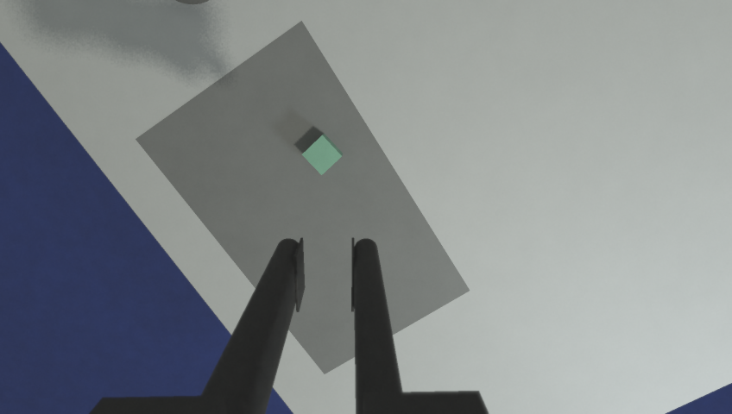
Gripper pointing at the block located at (323, 154) with under 10 millimeters of offset from its axis?

No

Left/right offset of the point at (351, 161) with respect to the end effector? Tell me briefly.

For the point at (351, 161): 9 millimeters to the right.

From the tips of the fingers, how far is it to the point at (399, 239)? Tell me briefly.

350 millimeters from the fingertips.

fingertips to the block located at (323, 154), forward component along the tool axis only? Tell me briefly.

Looks like 292 millimeters.

Is the point at (444, 159) on the gripper's right or left side? Tell me briefly.

The point at (444, 159)? right.

How far ahead of the fingertips is the point at (351, 161), measured along the gripper's pointing direction? Tell me briefly.

325 millimeters in the pointing direction.

Would the point at (444, 159) remain out ahead of the end effector after it moves 200 millimeters forward?

Yes

